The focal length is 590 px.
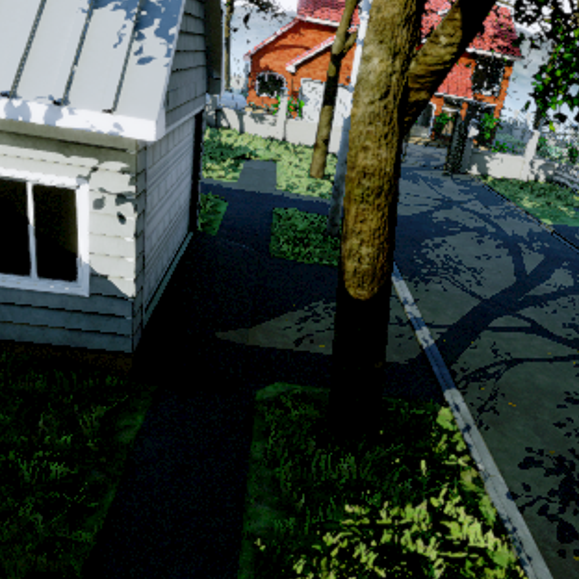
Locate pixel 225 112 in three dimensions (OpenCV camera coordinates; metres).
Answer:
(-2.91, -8.44, 29.62)

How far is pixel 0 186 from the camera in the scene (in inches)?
276

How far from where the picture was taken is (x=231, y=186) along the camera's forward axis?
19043 mm

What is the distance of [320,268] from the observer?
1303cm

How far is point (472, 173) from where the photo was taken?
3062 centimetres

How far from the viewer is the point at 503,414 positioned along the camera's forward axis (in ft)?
27.2

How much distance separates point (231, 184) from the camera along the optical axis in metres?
19.3

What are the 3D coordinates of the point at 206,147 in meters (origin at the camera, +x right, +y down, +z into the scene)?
(-3.07, -5.44, 23.87)

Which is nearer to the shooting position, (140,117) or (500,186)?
(140,117)

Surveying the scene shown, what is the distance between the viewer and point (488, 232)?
739 inches

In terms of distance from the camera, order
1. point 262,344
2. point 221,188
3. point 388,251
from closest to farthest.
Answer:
point 388,251, point 262,344, point 221,188

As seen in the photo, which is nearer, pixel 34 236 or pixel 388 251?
pixel 388 251

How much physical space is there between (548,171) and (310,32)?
19.2 metres

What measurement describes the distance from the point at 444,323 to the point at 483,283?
322 cm

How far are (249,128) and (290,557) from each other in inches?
1054

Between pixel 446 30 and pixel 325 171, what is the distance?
1900cm

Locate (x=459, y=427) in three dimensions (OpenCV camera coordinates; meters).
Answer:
(2.33, 1.89, 7.78)

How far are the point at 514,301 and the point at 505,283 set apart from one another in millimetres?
1265

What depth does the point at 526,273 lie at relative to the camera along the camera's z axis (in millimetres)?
15076

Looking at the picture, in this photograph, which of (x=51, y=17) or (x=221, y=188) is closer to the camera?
(x=51, y=17)

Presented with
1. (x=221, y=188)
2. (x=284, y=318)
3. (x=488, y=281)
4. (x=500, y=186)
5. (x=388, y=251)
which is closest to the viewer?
(x=388, y=251)

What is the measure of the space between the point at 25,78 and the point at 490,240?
1457 centimetres

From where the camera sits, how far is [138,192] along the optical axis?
7.02 metres
